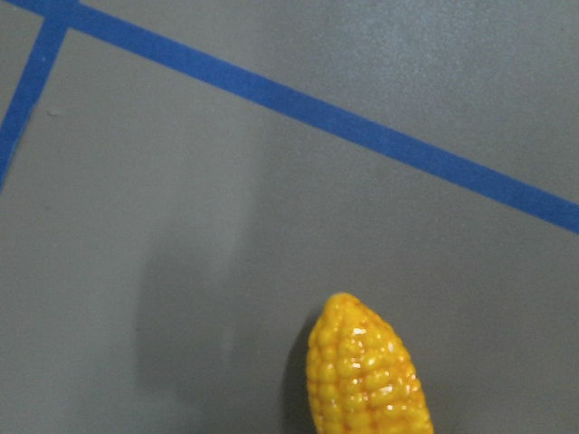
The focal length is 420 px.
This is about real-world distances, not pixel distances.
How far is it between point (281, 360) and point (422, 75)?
0.119 metres

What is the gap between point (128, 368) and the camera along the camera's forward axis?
159 mm

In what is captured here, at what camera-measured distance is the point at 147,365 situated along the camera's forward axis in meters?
0.159

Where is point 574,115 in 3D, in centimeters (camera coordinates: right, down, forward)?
(10.5, -3.7, 15.3)

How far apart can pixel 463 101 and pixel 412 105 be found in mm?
19

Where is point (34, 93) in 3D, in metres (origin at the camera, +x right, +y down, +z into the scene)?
(-0.097, -0.046, 0.158)

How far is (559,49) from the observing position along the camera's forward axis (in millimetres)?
153

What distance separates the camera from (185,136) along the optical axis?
157 mm

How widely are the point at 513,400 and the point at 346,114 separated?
0.408ft

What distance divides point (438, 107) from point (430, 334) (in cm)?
8.5

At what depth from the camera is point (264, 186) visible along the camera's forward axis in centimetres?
15.6

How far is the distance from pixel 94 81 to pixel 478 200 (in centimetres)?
15.0

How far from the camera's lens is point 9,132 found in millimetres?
158

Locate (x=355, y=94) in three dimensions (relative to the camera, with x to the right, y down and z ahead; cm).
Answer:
(2.4, -4.5, 15.5)

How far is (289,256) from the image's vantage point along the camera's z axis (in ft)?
0.514

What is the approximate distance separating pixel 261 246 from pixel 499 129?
0.099 m

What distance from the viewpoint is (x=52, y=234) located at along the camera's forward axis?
0.159 m

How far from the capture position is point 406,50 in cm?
15.4
